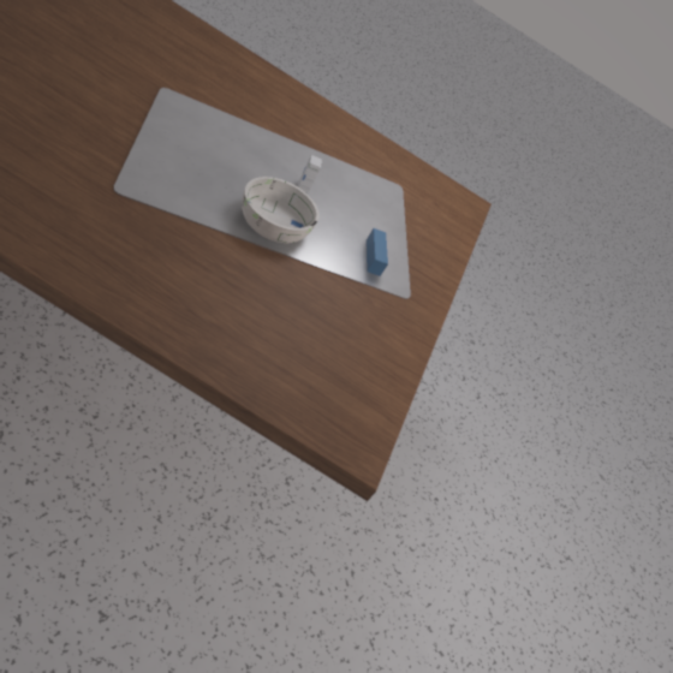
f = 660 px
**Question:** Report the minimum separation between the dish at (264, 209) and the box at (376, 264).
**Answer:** 10.0 cm

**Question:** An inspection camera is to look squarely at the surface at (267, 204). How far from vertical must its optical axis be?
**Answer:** 1 deg

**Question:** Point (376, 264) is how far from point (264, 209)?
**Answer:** 19.6 cm

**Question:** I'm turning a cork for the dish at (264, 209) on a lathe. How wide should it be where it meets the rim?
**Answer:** 11.2 cm

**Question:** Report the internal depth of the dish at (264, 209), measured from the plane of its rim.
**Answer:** 3.3 cm

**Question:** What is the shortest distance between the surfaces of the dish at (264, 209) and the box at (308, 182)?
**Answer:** 5.0 cm

